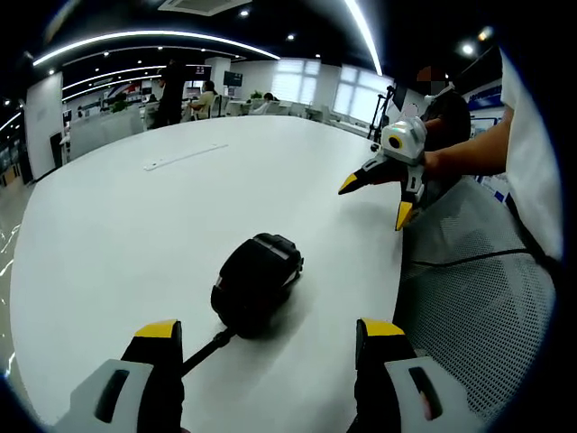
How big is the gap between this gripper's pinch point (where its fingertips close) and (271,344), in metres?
0.070

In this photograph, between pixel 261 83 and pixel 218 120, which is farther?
pixel 261 83

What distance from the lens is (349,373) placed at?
0.452ft

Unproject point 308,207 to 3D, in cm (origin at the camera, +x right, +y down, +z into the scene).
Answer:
(5.1, -3.4, 34.0)

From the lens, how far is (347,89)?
403.8cm

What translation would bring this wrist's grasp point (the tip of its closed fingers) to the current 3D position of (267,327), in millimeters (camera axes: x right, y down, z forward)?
(-16, 42, 56)

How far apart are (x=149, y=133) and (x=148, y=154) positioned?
384 millimetres

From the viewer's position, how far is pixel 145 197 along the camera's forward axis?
11.77 inches

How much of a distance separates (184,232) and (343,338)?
0.802 ft

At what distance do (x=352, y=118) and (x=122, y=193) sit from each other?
18.208 ft

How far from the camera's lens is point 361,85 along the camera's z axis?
3788mm

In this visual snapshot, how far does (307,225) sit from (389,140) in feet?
0.669

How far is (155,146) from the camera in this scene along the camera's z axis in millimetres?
520

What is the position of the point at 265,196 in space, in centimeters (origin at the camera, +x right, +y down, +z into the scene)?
(-2.7, -5.7, 35.0)

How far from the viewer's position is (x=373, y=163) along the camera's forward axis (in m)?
0.316

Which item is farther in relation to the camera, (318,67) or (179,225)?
(318,67)

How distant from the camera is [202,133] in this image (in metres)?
0.667

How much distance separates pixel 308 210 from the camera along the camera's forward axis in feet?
1.097

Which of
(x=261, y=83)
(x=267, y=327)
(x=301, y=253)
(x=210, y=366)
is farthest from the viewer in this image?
(x=261, y=83)

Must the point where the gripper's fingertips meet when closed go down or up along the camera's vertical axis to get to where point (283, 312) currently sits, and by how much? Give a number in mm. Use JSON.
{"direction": "down", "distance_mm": 31}

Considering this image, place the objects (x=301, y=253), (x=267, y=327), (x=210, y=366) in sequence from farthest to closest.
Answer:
(x=301, y=253) > (x=267, y=327) > (x=210, y=366)

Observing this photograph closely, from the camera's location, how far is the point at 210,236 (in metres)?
0.253

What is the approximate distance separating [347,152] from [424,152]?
1.562 ft

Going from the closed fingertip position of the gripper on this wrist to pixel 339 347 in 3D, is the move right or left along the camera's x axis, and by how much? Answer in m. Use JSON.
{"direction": "right", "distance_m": 0.057}

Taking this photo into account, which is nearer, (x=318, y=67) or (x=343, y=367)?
(x=343, y=367)

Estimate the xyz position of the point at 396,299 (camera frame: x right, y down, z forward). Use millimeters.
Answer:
(157, 97, 211)

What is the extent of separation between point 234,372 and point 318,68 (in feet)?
20.356
